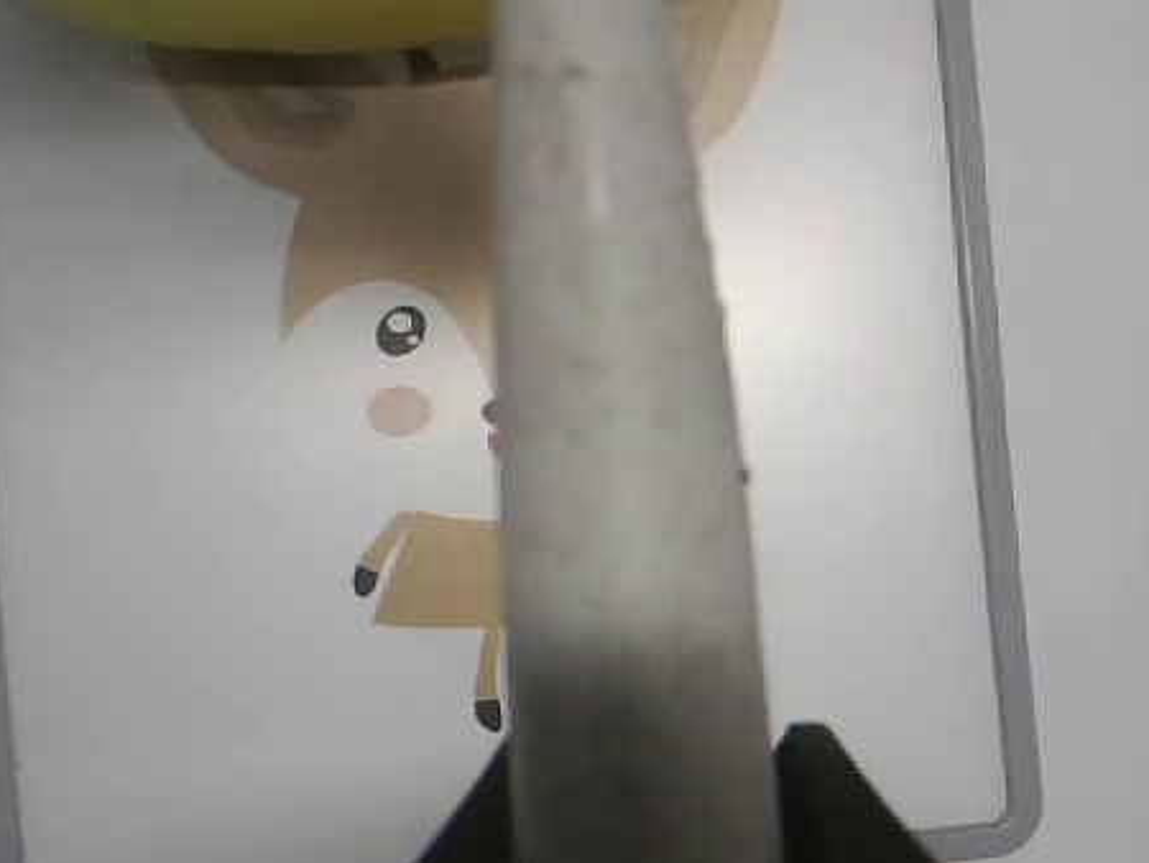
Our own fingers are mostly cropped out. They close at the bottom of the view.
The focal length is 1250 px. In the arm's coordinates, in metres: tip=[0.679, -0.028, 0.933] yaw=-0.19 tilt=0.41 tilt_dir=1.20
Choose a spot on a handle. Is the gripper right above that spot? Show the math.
Handle: pixel (619, 460)
Going straight down, the gripper lands at: (674, 828)
Gap right in the image ≈ -0.007 m
Gap up in the image ≈ 0.033 m
Image right, in the arm's axes = (cos(yaw), sin(yaw)) = (cos(-0.19), sin(-0.19)) = (0.982, -0.189)
Image up, in the arm's axes = (-sin(yaw), cos(yaw)) = (0.189, 0.982)
Move = gap right × image right + gap up × image up = -0.007 × (0.982, -0.189) + 0.033 × (0.189, 0.982) = (-0.001, 0.034) m
Target = tip + move = (0.679, -0.028) + (-0.001, 0.034) = (0.678, 0.006) m
Distance to move = √((-0.001)² + 0.034²) = 0.034 m
Lined up (within 0.02 m)? 0.034 ≥ 0.02, so no
